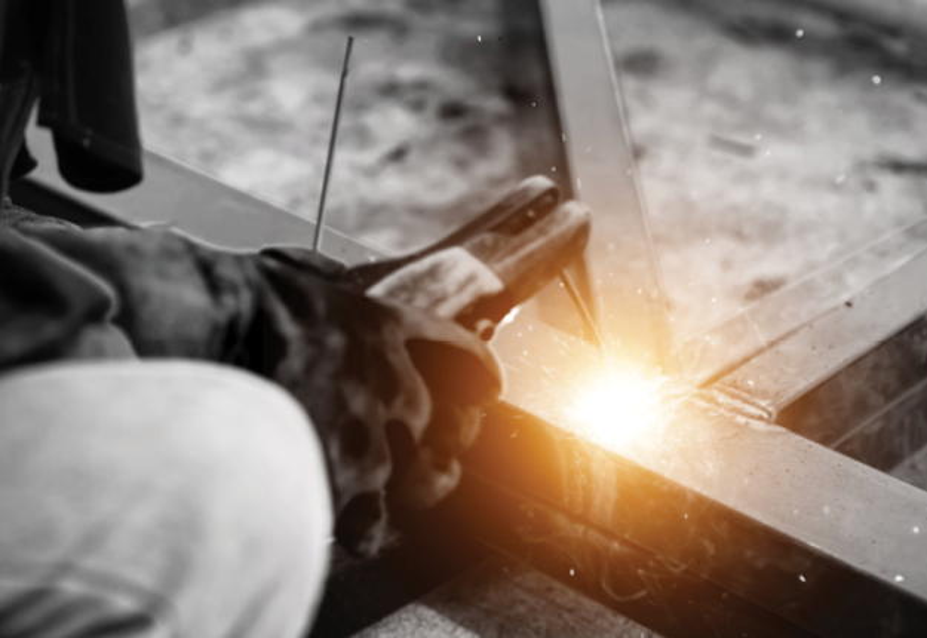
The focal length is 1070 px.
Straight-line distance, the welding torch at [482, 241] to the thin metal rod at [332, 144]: 142mm.
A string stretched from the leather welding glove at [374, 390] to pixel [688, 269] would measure 230mm.
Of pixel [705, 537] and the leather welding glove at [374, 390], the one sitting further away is pixel [705, 537].
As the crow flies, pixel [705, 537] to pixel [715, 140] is 253mm.
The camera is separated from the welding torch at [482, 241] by 607mm.
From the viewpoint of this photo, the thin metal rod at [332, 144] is 688mm away.
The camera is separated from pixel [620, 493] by 657mm.
